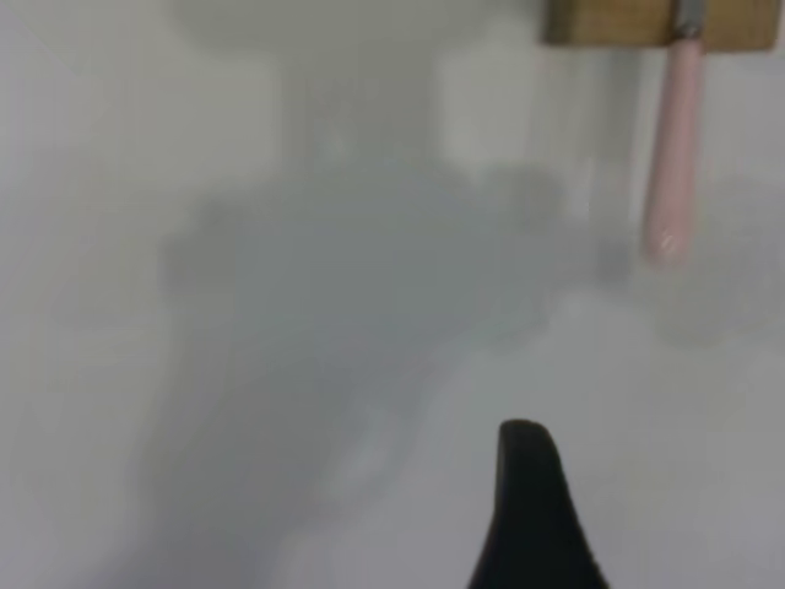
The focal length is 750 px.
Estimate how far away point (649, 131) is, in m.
0.262
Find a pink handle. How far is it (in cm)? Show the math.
Pixel: (671, 190)
Edges: (655, 147), (696, 153)
Apparent size = sqrt((696 - 655)^2 + (153 - 147)^2) = 41 px
Physical size: about 1.1 cm
Distance from the camera = focal length * physical size / apparent size = 750 * 1.1 / 41 = 20.1 cm
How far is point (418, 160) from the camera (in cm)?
25.8
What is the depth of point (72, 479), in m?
0.276
